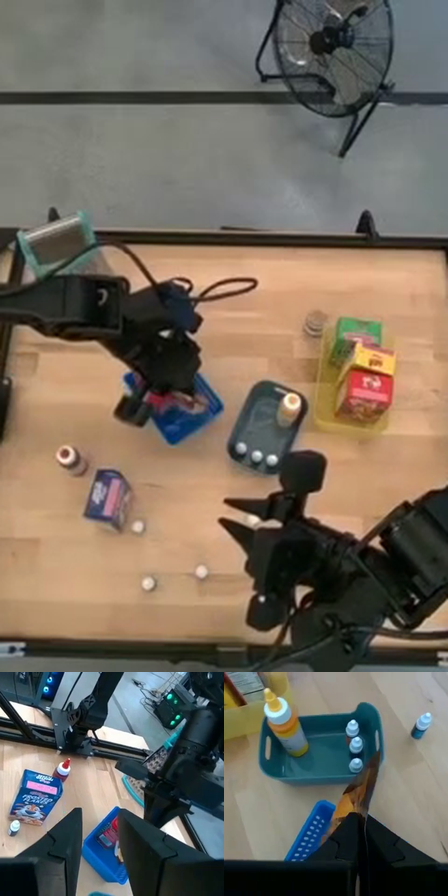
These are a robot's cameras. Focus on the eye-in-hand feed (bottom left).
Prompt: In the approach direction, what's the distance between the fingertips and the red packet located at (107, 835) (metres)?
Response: 0.289 metres forward.

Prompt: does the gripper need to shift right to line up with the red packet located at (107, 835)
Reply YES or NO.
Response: YES

